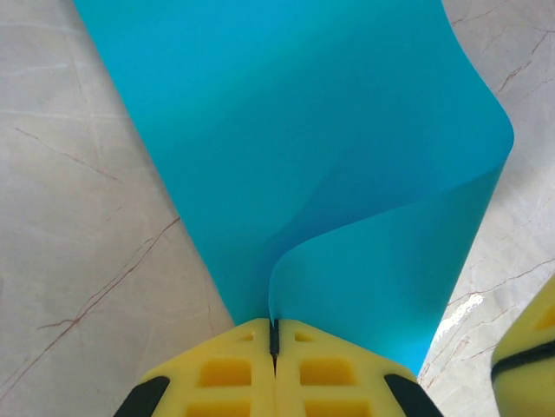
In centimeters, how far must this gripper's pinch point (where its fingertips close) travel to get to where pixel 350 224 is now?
3.8

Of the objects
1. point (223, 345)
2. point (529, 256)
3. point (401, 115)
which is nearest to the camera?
point (223, 345)

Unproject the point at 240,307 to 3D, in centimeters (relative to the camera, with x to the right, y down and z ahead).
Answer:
(-0.8, 2.6, 9.0)

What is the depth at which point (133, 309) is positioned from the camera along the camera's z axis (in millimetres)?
83

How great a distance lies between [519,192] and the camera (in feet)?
0.39

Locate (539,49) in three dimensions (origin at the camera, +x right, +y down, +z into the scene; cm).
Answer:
(9.2, -5.5, 11.6)

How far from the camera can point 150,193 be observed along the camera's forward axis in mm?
81

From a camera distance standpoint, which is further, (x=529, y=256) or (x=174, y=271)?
(x=529, y=256)

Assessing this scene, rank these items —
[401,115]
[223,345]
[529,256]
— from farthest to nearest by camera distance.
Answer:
[529,256]
[401,115]
[223,345]

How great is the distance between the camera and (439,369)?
0.384 ft

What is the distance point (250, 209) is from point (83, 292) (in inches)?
1.74

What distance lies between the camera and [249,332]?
80 millimetres

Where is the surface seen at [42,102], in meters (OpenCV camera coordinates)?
(-0.050, -0.023, 0.073)

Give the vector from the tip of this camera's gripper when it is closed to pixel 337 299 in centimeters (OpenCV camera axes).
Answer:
(1.8, -1.0, 0.5)

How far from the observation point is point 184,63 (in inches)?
3.15

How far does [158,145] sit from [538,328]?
0.09m

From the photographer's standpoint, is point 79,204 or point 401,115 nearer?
point 79,204

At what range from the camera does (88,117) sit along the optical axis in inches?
2.98

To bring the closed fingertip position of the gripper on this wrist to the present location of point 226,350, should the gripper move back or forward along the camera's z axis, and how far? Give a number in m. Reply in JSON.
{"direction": "back", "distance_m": 0.021}

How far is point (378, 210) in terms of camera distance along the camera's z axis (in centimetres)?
10.1

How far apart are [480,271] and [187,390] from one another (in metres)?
0.11

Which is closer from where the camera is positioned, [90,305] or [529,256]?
[90,305]

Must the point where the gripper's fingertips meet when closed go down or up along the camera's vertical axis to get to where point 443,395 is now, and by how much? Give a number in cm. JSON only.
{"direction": "down", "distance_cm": 3.0}

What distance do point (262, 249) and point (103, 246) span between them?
39 millimetres

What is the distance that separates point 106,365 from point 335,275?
63mm

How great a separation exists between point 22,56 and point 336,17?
75mm

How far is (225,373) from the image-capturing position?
7.0 centimetres
